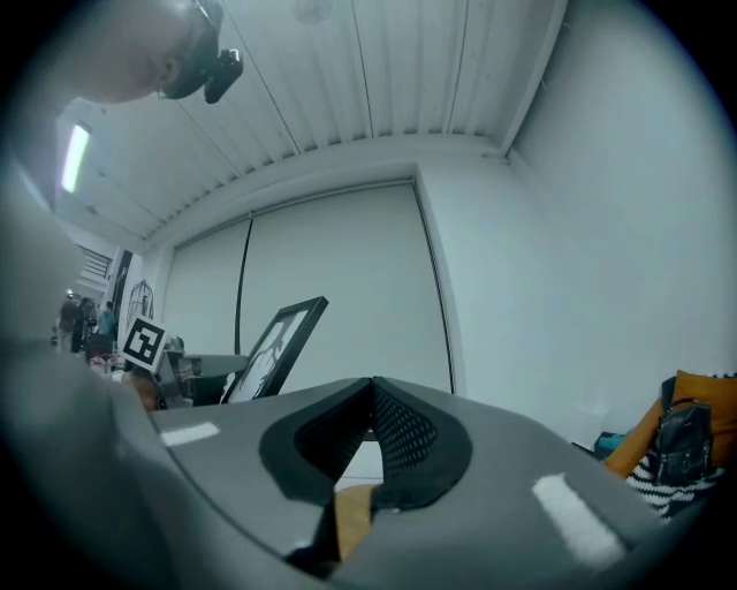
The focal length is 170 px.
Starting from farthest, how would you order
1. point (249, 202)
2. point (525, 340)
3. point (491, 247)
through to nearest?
point (249, 202)
point (491, 247)
point (525, 340)

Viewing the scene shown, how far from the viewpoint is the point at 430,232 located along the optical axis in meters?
1.274

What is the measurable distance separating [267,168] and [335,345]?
1885mm

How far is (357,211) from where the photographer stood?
1471 millimetres

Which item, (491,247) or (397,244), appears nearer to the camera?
(491,247)

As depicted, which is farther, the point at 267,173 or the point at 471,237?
the point at 267,173

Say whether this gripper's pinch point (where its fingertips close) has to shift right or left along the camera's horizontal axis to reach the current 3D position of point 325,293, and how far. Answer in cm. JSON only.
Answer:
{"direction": "left", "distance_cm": 33.4}

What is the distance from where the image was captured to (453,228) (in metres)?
1.096

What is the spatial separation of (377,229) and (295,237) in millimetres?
753

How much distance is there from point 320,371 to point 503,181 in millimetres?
2199

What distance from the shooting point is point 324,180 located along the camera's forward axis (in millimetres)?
1436

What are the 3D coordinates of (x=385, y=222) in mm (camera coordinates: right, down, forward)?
(133, -582, 1404)

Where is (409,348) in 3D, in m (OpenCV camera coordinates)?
(0.273, 0.387, 1.141)

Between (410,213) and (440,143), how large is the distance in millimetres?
754

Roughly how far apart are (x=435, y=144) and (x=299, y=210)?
1.428 m

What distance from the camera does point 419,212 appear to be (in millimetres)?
1388

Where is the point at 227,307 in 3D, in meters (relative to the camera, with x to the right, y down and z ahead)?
(-1.398, 0.149, 1.432)

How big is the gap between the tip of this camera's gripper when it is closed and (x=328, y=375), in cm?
122.5

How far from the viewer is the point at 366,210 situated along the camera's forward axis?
146.0 cm

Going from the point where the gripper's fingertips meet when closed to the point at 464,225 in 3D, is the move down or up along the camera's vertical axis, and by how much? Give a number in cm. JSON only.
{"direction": "up", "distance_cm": 52.4}

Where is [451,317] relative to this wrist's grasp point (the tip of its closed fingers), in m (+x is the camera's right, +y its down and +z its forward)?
(0.539, 0.111, 0.946)

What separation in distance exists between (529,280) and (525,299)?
142 millimetres

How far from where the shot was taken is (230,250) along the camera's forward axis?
1601 millimetres

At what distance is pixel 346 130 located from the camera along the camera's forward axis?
122.2cm

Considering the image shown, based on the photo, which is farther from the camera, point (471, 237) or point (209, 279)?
point (209, 279)

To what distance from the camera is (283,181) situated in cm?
142.1

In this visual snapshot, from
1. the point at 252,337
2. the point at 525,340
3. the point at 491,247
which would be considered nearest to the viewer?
the point at 525,340
